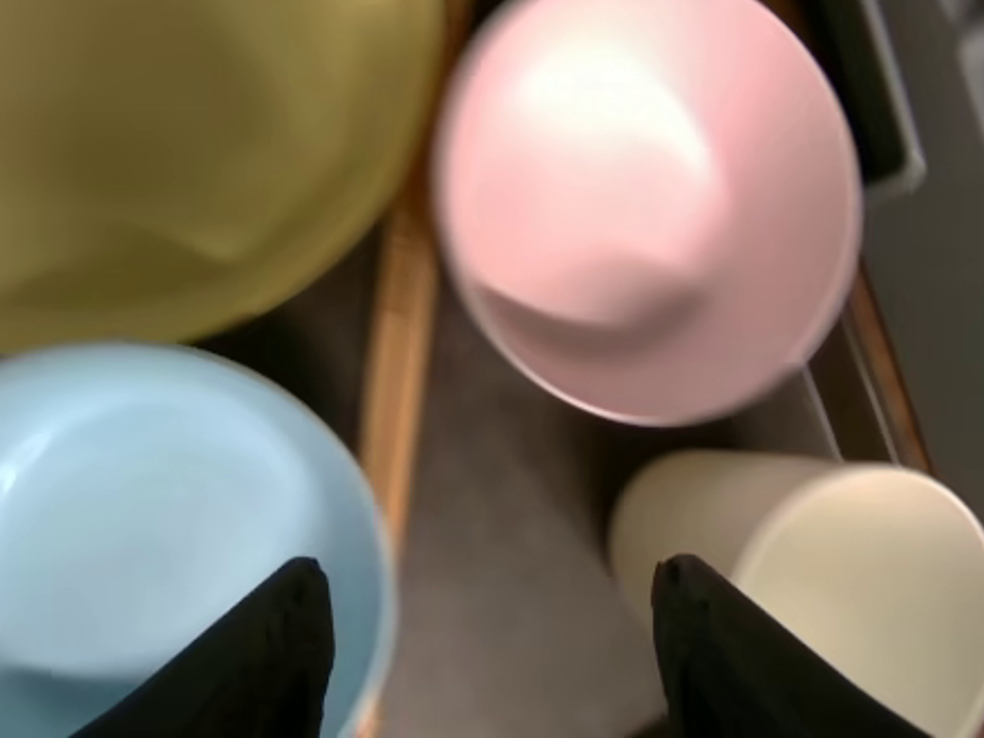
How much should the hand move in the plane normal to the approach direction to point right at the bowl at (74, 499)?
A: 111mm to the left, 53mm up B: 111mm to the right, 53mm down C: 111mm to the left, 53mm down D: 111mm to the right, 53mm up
C: 111mm to the left, 53mm down
